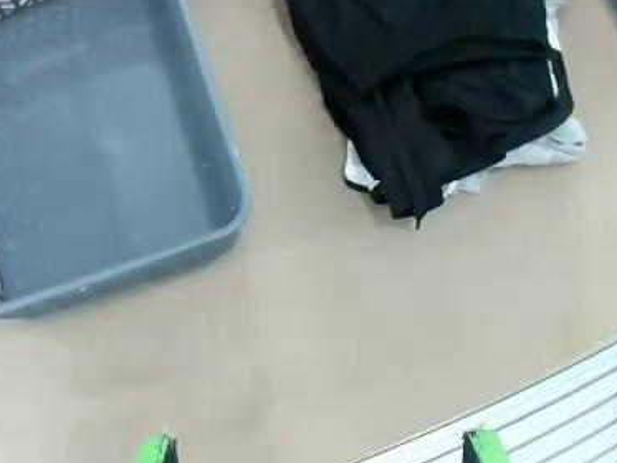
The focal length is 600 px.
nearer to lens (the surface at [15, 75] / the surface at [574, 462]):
The surface at [15, 75]
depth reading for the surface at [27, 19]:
49 cm
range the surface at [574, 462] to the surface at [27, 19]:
75 cm
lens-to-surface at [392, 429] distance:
46 cm
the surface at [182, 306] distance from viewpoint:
47 cm
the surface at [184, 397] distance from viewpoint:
45 cm
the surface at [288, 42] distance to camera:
51 cm
